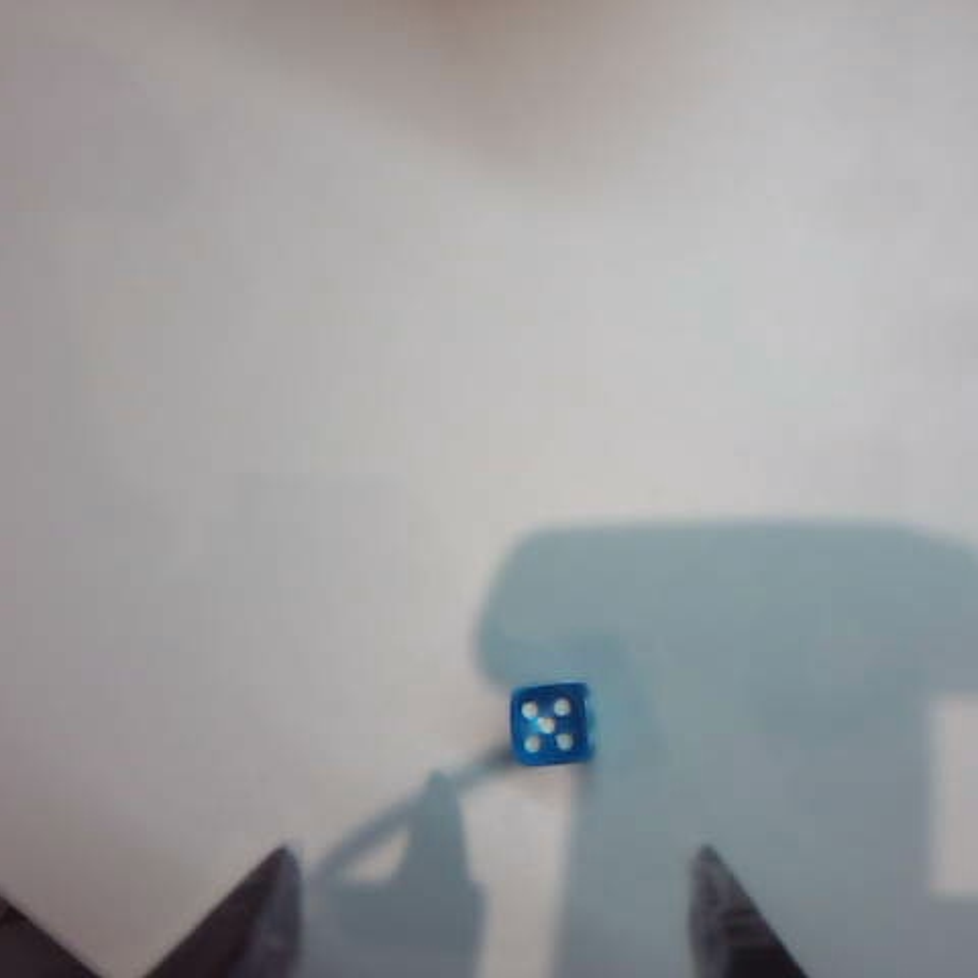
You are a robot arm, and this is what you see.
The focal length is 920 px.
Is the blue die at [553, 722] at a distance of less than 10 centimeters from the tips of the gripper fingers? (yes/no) yes
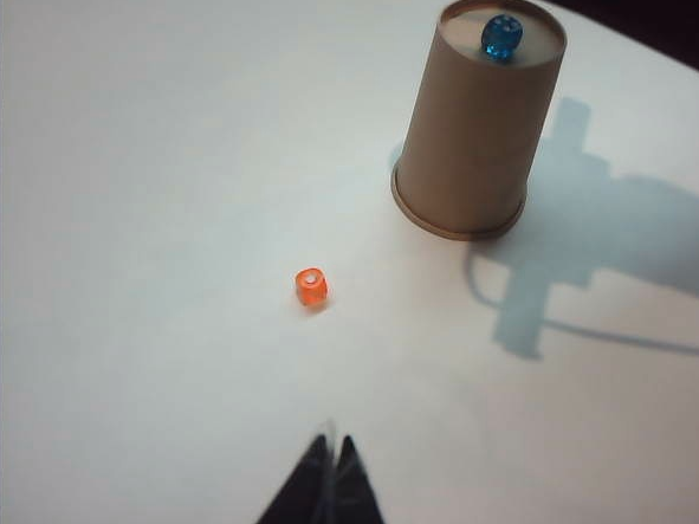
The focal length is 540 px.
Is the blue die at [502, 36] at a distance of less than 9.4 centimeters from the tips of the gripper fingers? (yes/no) no
